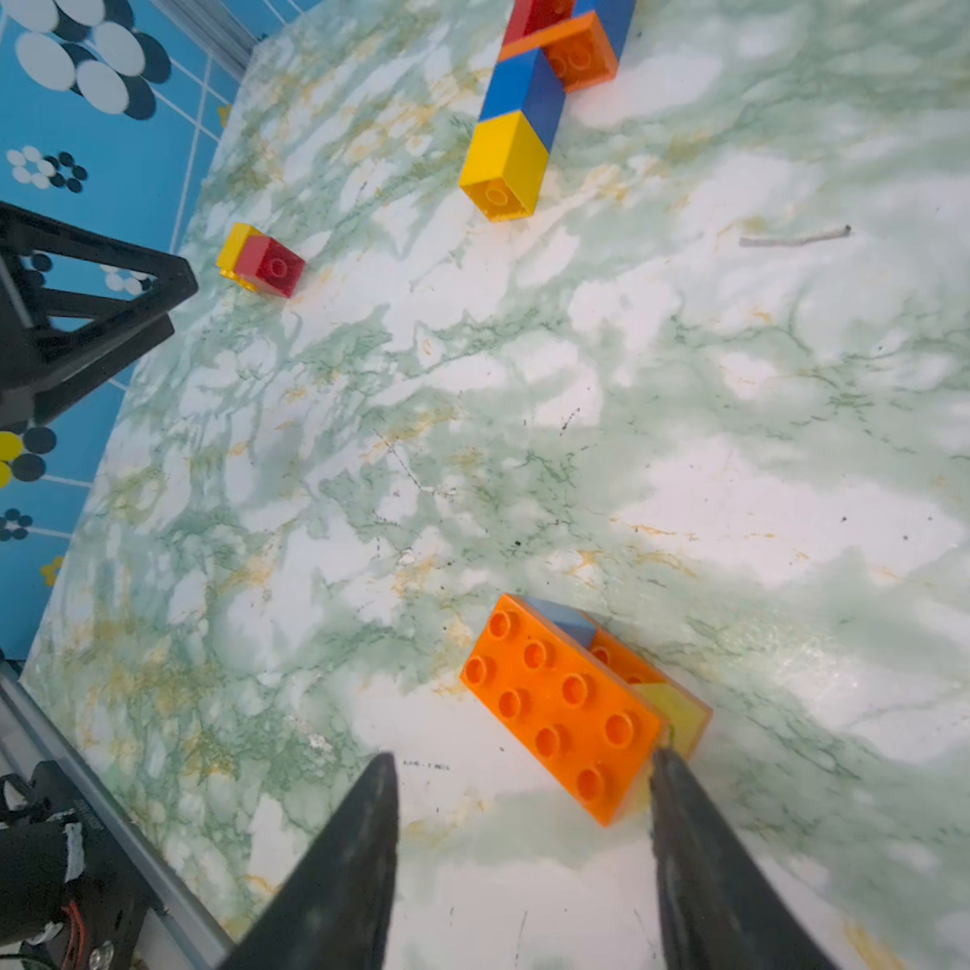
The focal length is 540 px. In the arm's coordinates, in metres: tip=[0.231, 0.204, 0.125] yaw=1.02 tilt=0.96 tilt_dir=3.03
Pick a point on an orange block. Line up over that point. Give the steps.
Orange block: at (568, 714)
Spot straight below the gripper: (650, 761)
Offset right in the image ≈ -0.024 m
Offset up in the image ≈ 0.011 m
Image right, in the arm's axes = (cos(yaw), sin(yaw)) = (cos(1.02), sin(1.02)) = (0.523, 0.852)
Image up, in the arm's axes = (-sin(yaw), cos(yaw)) = (-0.852, 0.523)
Move = offset right × image right + offset up × image up = -0.024 × (0.523, 0.852) + 0.011 × (-0.852, 0.523) = (-0.022, -0.015) m
Target = tip + move = (0.231, 0.204) + (-0.022, -0.015) = (0.209, 0.189) m
Distance to move = √((-0.022)² + (-0.015)²) = 0.027 m
Lined up before the move (within 0.02 m)? 0.027 ≥ 0.02, so no
